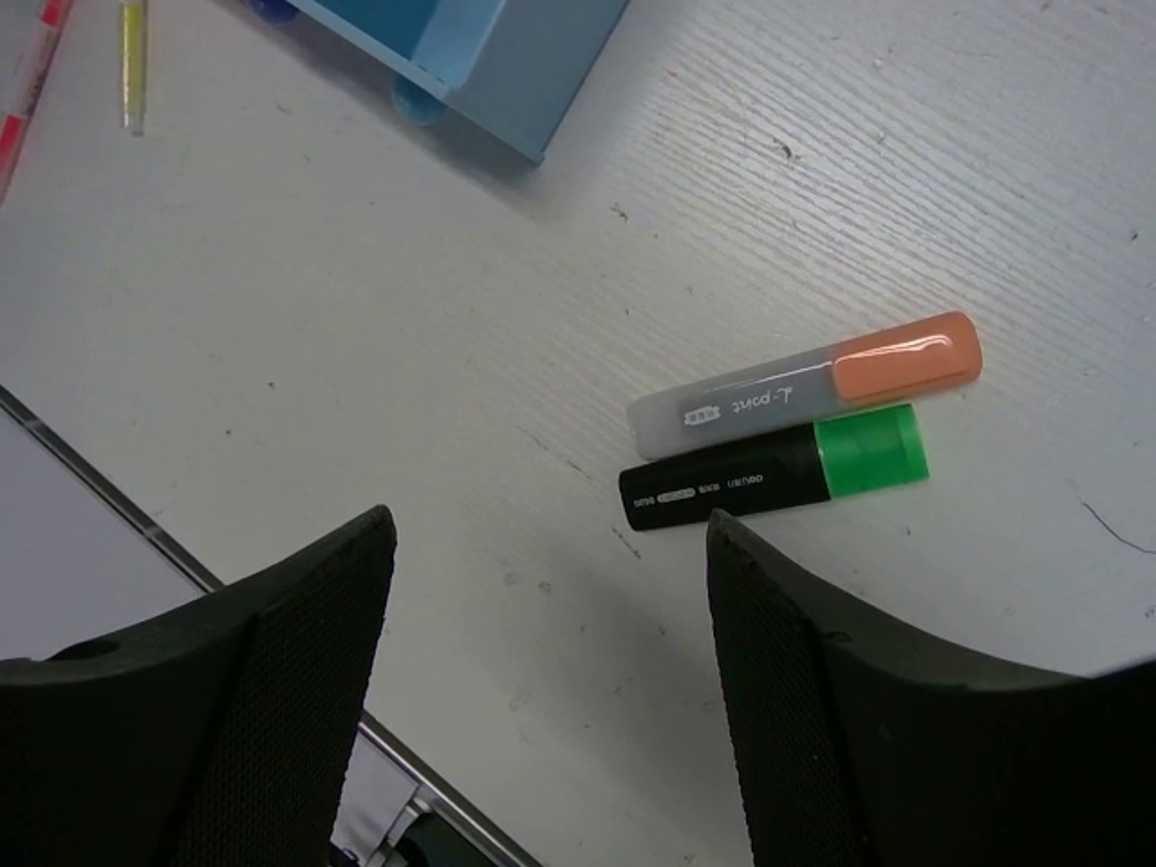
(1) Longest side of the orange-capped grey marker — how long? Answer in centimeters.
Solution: 11.7 centimeters.
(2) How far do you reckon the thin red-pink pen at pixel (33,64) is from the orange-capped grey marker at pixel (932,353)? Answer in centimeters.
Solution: 43.4 centimeters.
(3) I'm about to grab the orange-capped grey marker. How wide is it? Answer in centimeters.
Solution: 2.4 centimeters.
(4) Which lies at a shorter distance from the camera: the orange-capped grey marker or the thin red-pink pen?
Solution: The orange-capped grey marker.
